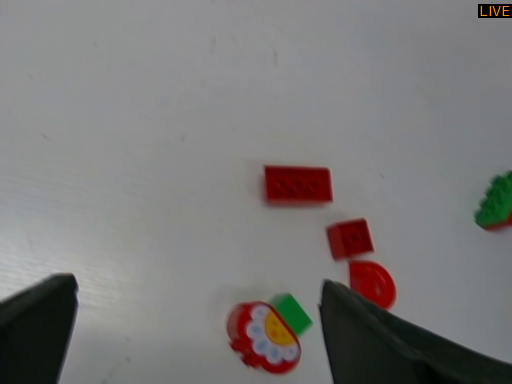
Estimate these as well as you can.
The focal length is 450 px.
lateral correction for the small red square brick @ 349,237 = Right: 127 millimeters
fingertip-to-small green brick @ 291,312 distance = 236 millimeters
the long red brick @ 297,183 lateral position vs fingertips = Right: 81 millimeters
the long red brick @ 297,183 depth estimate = 410 millimeters
